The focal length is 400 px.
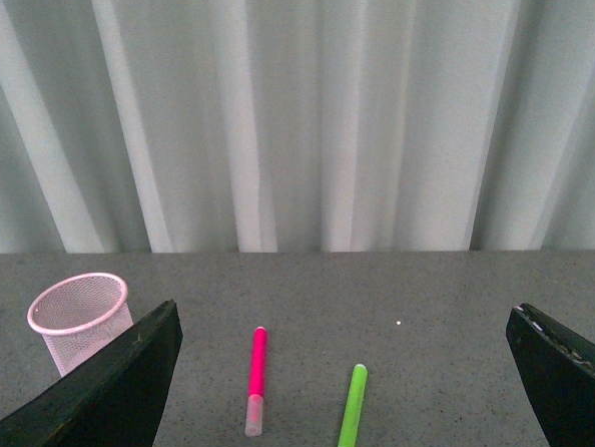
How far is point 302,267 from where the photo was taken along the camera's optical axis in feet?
1.997

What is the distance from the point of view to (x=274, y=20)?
50.6cm

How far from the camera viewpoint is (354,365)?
44.1 cm

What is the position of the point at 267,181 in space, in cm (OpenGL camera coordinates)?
(-4.4, 6.2, -59.6)

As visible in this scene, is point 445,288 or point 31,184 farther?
point 31,184

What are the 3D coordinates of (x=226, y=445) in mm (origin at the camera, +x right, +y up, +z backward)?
(-65, -205, -366)

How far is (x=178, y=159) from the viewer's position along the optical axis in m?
0.594

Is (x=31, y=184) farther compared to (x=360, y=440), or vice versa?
(x=31, y=184)

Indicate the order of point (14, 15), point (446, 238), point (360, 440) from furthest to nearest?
1. point (446, 238)
2. point (14, 15)
3. point (360, 440)

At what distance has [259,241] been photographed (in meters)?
0.639

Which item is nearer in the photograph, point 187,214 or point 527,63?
point 527,63

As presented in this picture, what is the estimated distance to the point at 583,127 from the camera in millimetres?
551

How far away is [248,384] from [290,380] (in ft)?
0.148

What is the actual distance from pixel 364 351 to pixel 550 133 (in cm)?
39.6

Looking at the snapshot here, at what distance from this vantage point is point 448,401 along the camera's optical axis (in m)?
0.397

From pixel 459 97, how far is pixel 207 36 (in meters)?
0.345

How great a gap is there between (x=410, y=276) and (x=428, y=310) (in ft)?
0.244

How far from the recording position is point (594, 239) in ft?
2.093

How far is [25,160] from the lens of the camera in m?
0.625

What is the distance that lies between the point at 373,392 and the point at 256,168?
13.03 inches

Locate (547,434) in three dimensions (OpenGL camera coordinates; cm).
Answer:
(5.4, -4.6, -8.4)

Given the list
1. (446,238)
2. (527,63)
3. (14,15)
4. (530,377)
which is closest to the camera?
(530,377)

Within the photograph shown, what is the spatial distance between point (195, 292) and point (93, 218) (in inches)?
8.55
